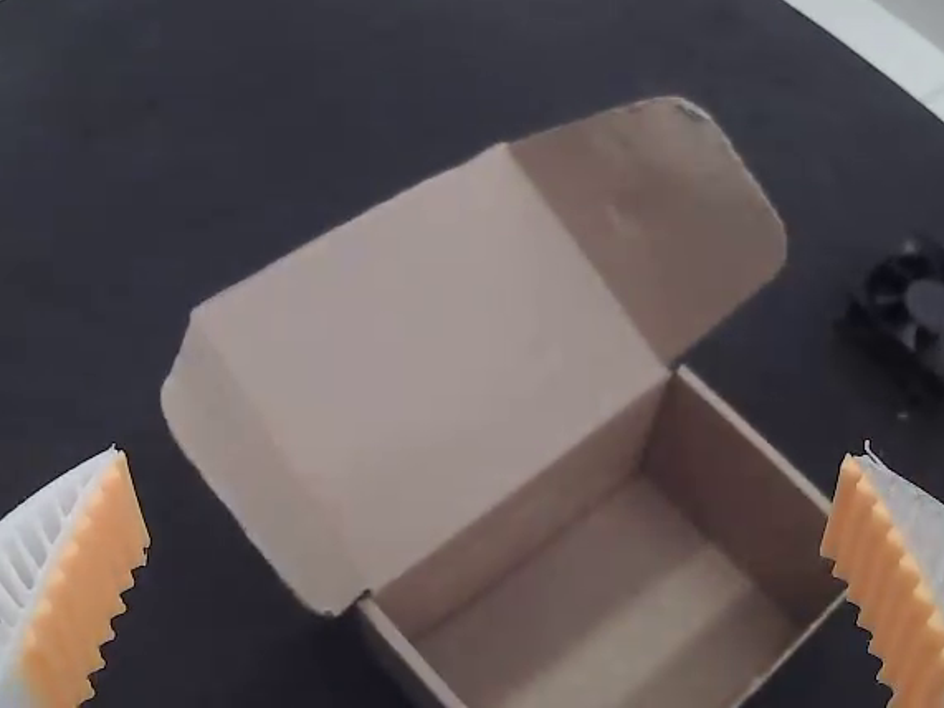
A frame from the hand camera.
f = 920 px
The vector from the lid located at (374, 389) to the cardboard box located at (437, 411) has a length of 3cm.
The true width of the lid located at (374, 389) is 13cm.
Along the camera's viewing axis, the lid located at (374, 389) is 35cm out.
